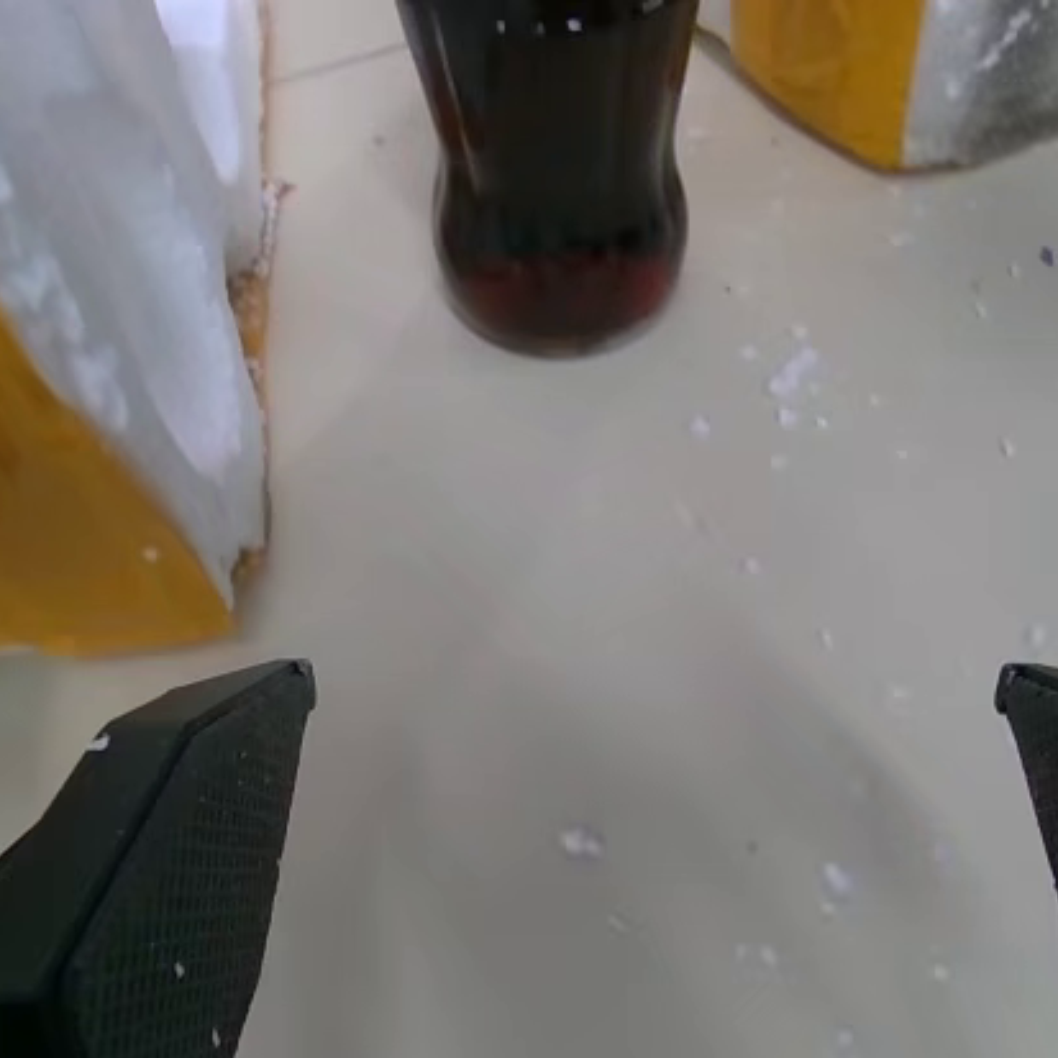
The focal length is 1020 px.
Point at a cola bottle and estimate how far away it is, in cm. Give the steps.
Location: (541, 254)
Edges: (441, 176), (677, 176)
Apparent size = 677 − 441 = 236 px
Real size ≈ 4.9 cm
Depth = focal length × real size ÷ apparent size = 1020 × 4.9 ÷ 236 = 21.2 cm
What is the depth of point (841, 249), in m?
0.240
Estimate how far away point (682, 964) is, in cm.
15.3
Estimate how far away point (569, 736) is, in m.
0.174
